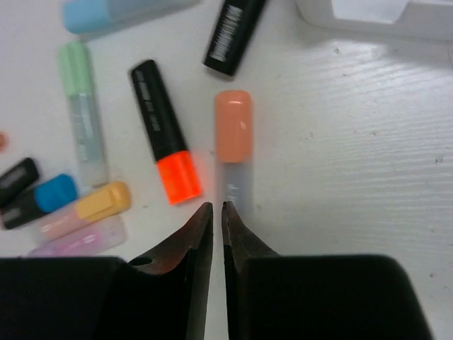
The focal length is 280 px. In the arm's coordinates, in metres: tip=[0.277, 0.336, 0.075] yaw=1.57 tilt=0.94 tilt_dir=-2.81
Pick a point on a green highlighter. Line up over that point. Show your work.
Green highlighter: at (74, 63)
Going straight down, the gripper lands at: (248, 199)
Gap right in the picture ~ -0.133 m
Gap up in the picture ~ 0.105 m
Picture right, in the arm's axes = (cos(yaw), sin(yaw)) = (cos(1.57), sin(1.57)) = (0.001, 1.000)
Picture up, in the arm's axes = (-sin(yaw), cos(yaw)) = (-1.000, 0.001)
Move = gap right * picture right + gap up * picture up = -0.133 * (0.001, 1.000) + 0.105 * (-1.000, 0.001) = (-0.105, -0.133) m
New position = tip + move = (0.277, 0.336) + (-0.105, -0.133) = (0.172, 0.203) m
Length of the move = sqrt((-0.105)**2 + (-0.133)**2) = 0.169 m
Lined up before moving (within 0.02 m)? 0.169 >= 0.02, so no
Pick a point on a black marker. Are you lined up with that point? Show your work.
Black marker: at (239, 14)
Going straight down, the gripper lands at: (248, 199)
Gap right in the picture ~ 0.004 m
Gap up in the picture ~ 0.115 m
Picture right, in the arm's axes = (cos(yaw), sin(yaw)) = (cos(1.57), sin(1.57)) = (0.001, 1.000)
Picture up, in the arm's axes = (-sin(yaw), cos(yaw)) = (-1.000, 0.001)
Move = gap right * picture right + gap up * picture up = 0.004 * (0.001, 1.000) + 0.115 * (-1.000, 0.001) = (-0.115, 0.004) m
New position = tip + move = (0.277, 0.336) + (-0.115, 0.004) = (0.162, 0.340) m
Length of the move = sqrt((-0.115)**2 + 0.004**2) = 0.115 m
Lined up (within 0.02 m)? 0.115 >= 0.02, so no
